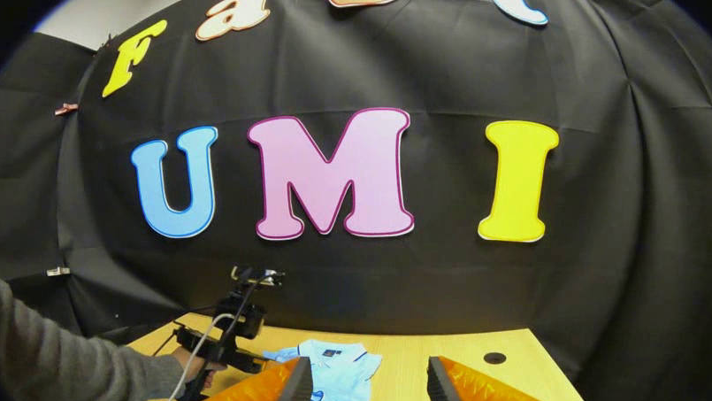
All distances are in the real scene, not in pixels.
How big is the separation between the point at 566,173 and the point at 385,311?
592 millimetres

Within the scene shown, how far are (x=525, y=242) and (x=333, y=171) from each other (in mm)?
475

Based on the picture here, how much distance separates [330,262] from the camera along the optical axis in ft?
2.082

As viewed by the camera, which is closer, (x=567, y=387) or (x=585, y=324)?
(x=567, y=387)

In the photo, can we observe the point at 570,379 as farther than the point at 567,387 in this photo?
Yes

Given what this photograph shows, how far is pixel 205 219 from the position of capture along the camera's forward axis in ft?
2.079

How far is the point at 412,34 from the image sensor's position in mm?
549

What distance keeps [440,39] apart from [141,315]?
125.4 centimetres

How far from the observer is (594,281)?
21.02 inches

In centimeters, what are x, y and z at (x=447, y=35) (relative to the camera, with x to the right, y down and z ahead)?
(20.7, -45.3, 53.9)

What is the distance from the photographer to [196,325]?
713mm

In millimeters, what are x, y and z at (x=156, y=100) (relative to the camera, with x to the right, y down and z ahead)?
(-567, -347, 612)

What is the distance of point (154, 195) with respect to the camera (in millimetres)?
628

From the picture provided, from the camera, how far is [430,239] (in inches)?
23.55

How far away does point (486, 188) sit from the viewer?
0.565 metres

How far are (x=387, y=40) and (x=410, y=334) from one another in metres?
0.841

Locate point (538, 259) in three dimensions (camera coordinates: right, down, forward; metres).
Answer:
(0.441, 0.150, 0.566)

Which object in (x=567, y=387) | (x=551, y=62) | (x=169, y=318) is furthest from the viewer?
(x=169, y=318)

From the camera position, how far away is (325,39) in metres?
0.577

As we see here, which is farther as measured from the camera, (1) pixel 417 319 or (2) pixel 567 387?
(1) pixel 417 319

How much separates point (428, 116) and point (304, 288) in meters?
0.540

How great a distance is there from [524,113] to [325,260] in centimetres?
60.2

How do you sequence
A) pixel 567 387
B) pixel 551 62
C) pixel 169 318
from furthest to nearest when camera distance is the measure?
pixel 169 318
pixel 551 62
pixel 567 387
